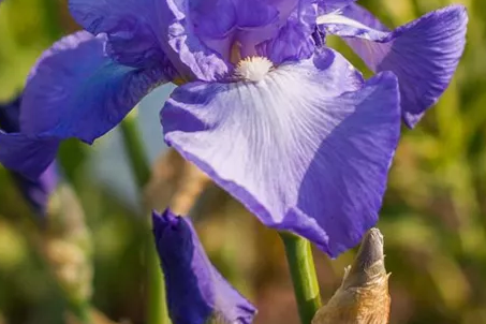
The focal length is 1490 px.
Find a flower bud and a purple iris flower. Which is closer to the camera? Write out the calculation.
Flower bud: pixel (56, 218), depth ≈ 46.9 cm
Purple iris flower: pixel (249, 38), depth ≈ 38.0 cm
Depths: 38.0 < 46.9
Answer: purple iris flower
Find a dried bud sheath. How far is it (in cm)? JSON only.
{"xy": [350, 319], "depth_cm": 35.1}
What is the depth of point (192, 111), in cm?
34.8
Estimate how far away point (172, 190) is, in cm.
44.9
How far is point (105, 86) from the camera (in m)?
0.38
